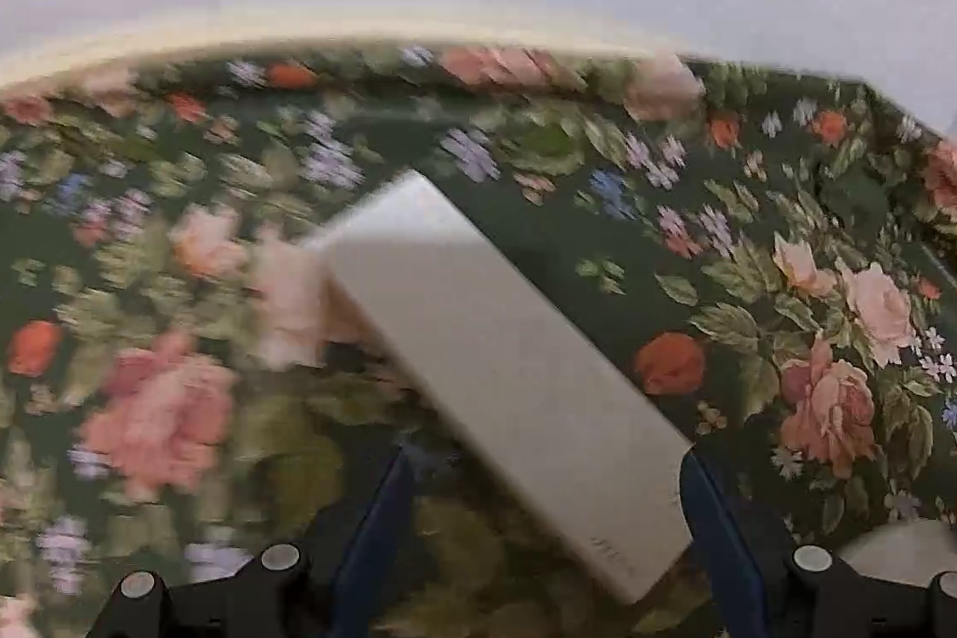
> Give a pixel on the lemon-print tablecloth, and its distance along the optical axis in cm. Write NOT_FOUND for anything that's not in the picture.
NOT_FOUND
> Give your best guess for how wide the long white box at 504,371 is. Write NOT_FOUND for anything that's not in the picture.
about 5.0 cm
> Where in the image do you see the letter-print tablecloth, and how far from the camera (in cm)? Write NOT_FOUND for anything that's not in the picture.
NOT_FOUND
